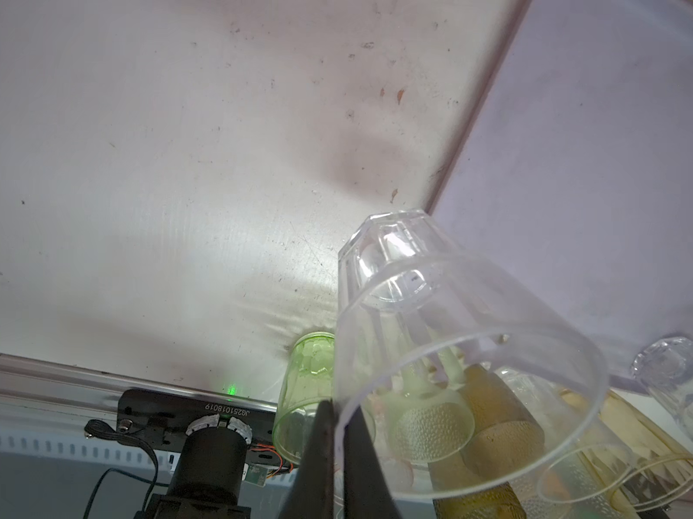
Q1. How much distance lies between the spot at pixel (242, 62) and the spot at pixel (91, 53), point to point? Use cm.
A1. 8.8 centimetres.

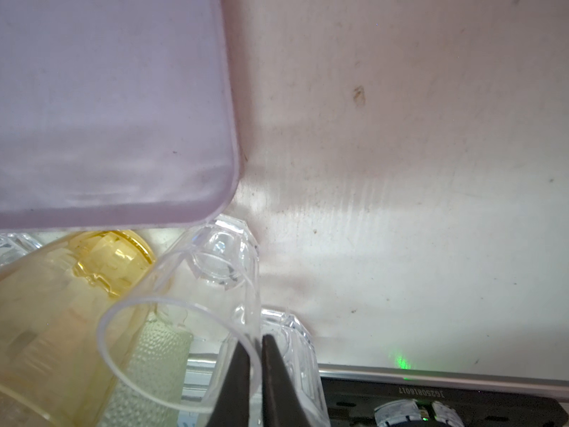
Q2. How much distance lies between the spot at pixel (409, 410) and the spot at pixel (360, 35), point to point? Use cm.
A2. 21.2 centimetres.

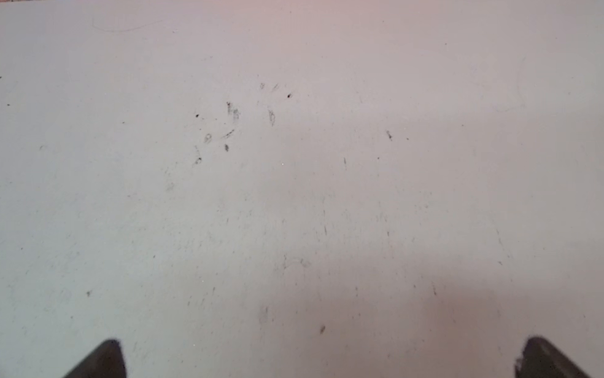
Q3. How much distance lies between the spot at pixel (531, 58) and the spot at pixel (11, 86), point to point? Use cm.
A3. 36.8 centimetres.

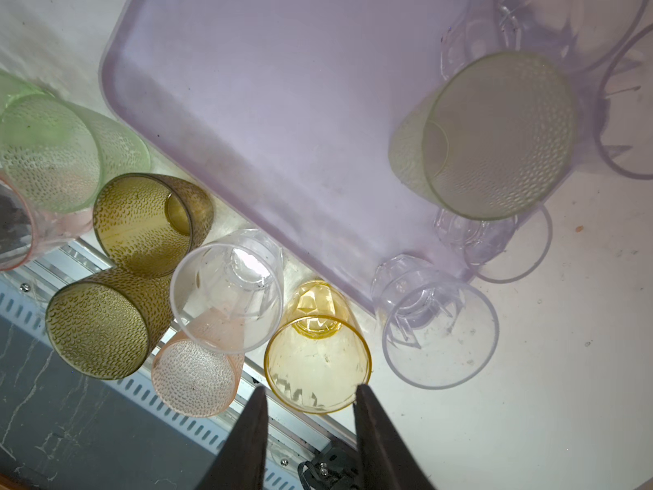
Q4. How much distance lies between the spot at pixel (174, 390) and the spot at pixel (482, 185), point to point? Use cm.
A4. 28.3 centimetres.

